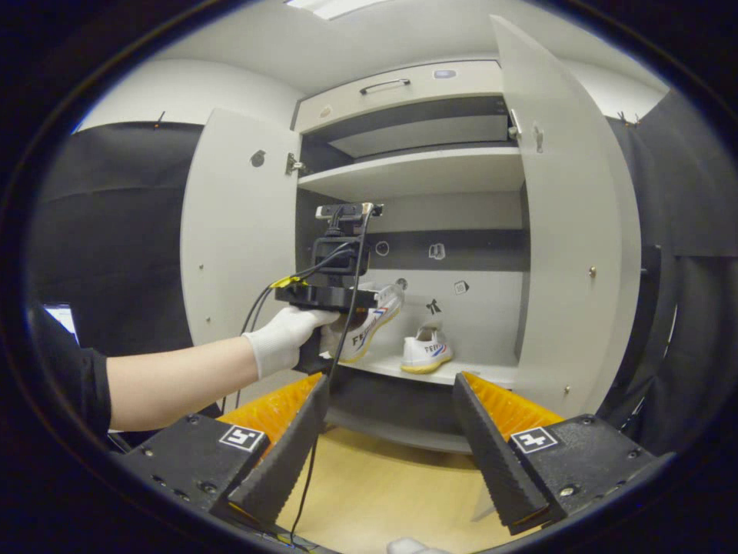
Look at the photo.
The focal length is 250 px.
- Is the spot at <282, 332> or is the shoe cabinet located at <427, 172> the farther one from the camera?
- The shoe cabinet located at <427, 172>
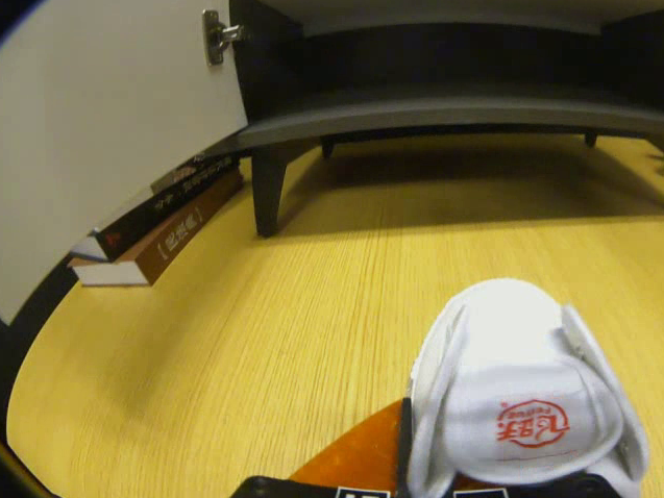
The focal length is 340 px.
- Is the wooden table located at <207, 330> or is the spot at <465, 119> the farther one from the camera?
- The wooden table located at <207, 330>
